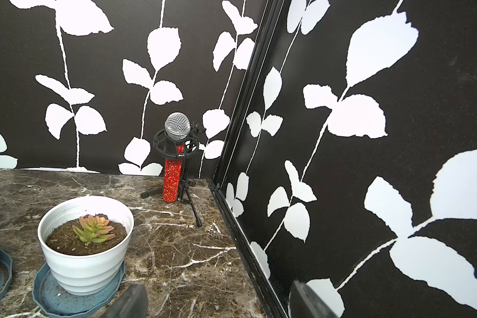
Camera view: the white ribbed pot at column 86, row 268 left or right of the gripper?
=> Left
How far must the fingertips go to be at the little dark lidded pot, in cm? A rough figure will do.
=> No little dark lidded pot in view, so I can't say.
